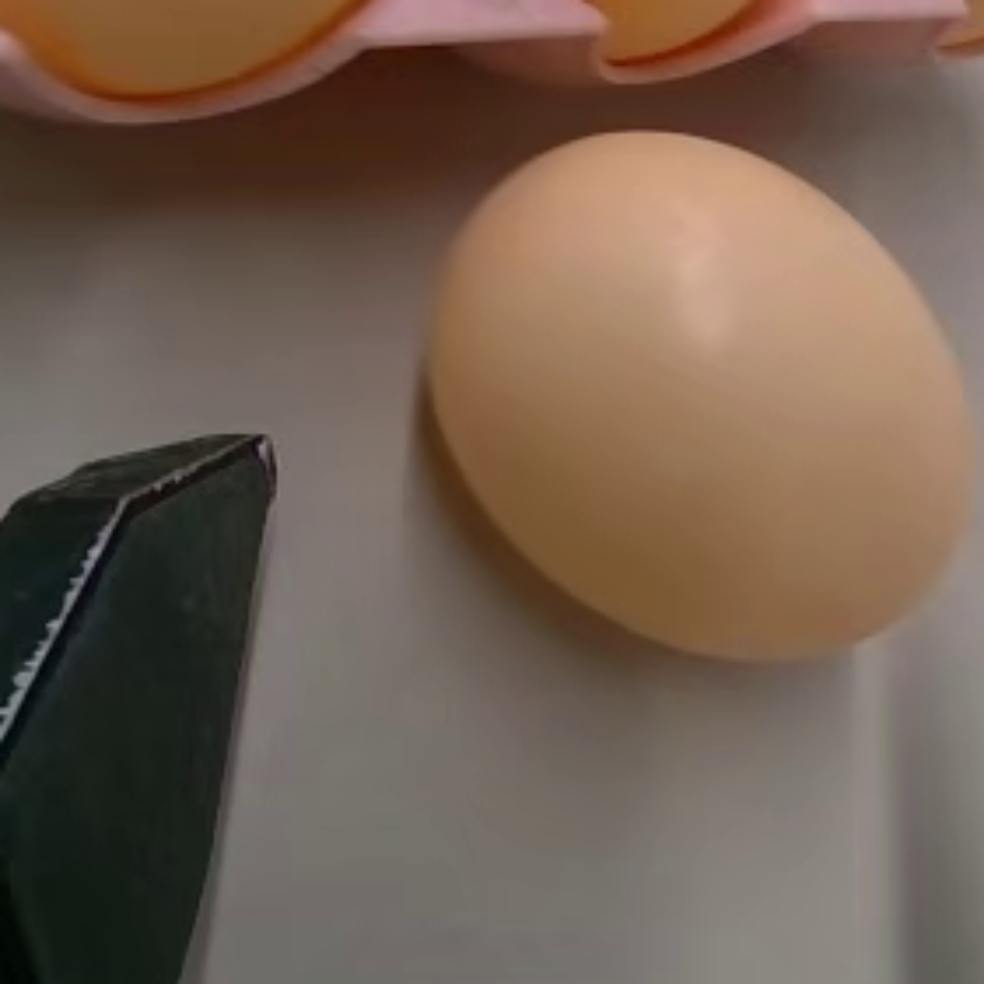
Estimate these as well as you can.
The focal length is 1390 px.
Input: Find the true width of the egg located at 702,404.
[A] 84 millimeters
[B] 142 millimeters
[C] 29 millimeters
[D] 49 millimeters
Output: D
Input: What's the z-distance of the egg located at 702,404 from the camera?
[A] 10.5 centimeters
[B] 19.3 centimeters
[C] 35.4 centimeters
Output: A
